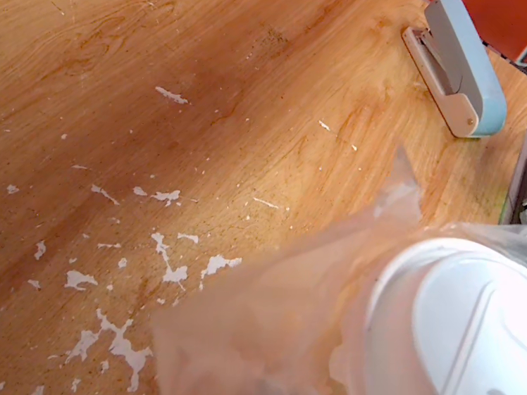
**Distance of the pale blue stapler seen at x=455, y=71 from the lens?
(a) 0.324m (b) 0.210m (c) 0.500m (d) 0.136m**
c

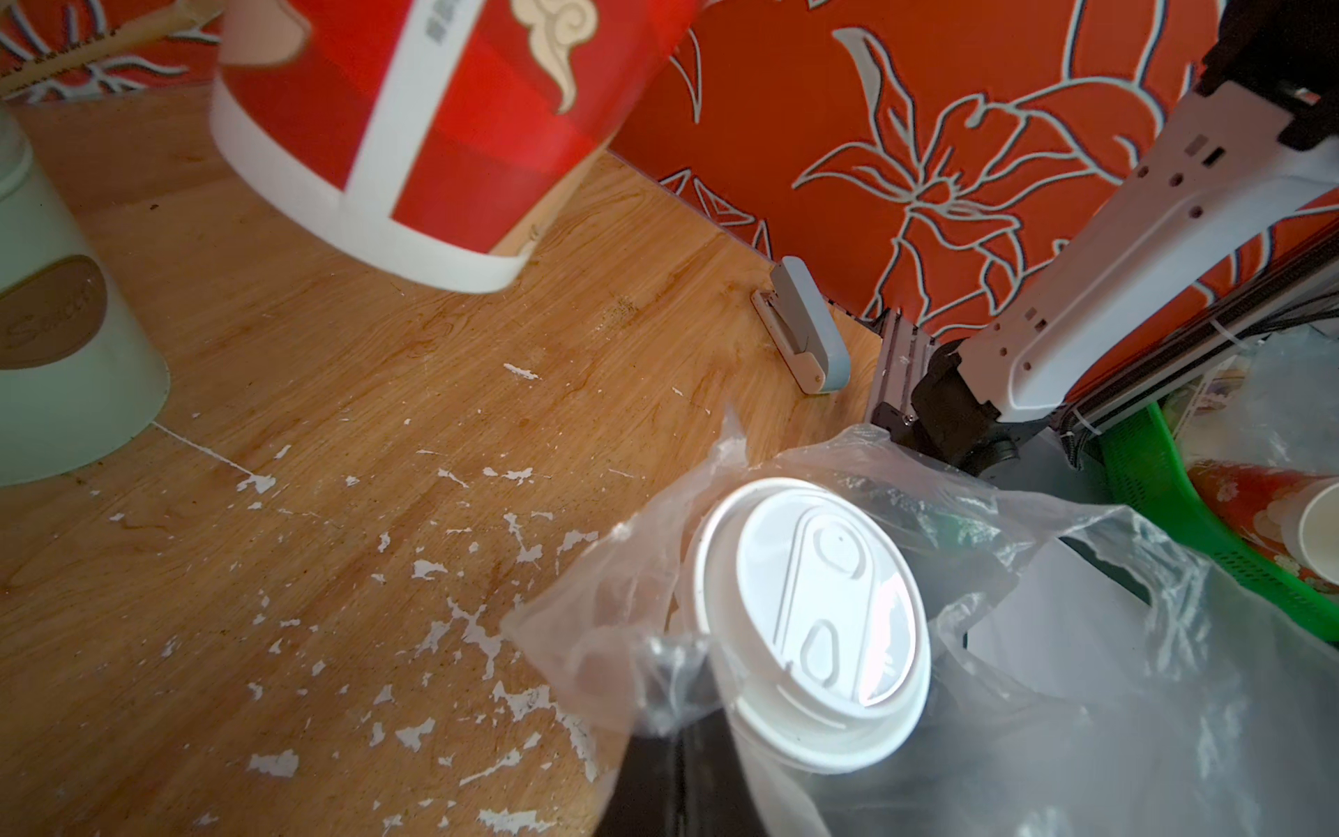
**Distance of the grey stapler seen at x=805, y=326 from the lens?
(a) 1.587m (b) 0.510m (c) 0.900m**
b

